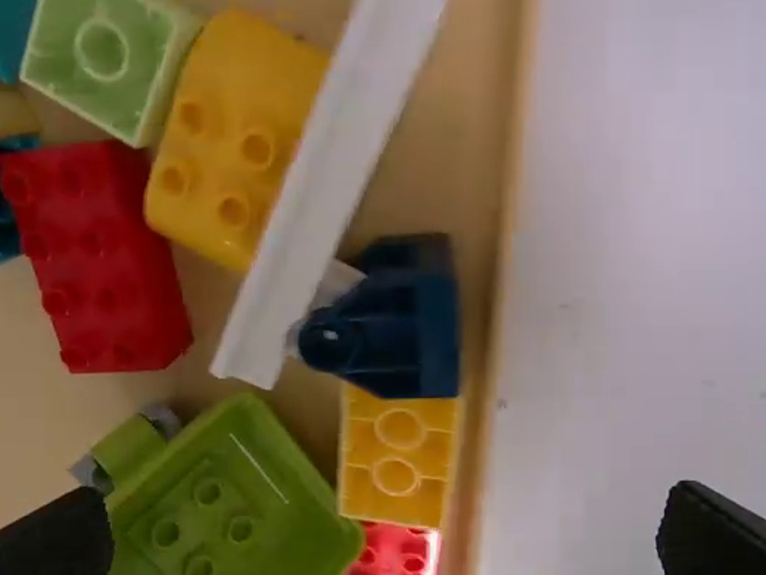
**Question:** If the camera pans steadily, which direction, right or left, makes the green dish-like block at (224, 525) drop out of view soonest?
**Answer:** Right.

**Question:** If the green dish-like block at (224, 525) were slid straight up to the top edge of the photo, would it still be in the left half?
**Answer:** Yes.

